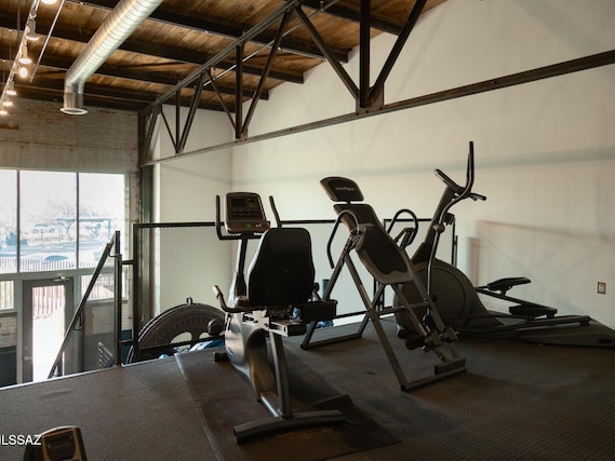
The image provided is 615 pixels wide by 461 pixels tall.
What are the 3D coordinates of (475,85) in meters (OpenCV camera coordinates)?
(1.23, -1.06, 3.31)

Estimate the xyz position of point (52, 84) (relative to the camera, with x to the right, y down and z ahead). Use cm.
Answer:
(-444, -254, 761)

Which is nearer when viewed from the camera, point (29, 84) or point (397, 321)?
point (397, 321)

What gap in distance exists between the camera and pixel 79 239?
8806 mm

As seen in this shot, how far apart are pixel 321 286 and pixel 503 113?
341 centimetres

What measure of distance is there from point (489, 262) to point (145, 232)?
6719mm

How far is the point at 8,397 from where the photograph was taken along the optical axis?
2767mm

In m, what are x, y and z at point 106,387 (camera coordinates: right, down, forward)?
(-1.36, 1.06, 2.98)

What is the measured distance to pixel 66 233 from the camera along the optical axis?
28.5 feet

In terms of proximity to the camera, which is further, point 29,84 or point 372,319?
point 29,84

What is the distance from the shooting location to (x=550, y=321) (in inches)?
156

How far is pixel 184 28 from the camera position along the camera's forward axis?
18.5ft

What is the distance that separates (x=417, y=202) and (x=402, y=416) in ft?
11.2

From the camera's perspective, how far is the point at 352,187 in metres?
3.83

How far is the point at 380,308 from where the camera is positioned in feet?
16.7

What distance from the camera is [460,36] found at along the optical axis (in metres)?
5.09

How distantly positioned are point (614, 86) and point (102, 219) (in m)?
8.61

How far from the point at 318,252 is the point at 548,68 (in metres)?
3.97

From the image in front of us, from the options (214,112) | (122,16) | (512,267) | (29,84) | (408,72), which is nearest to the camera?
(122,16)

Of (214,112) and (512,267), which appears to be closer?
(512,267)

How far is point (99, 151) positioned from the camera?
29.2 ft

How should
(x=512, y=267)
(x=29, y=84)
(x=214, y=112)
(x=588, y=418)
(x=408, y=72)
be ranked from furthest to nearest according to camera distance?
(x=214, y=112), (x=29, y=84), (x=408, y=72), (x=512, y=267), (x=588, y=418)

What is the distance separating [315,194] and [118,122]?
4.77 metres
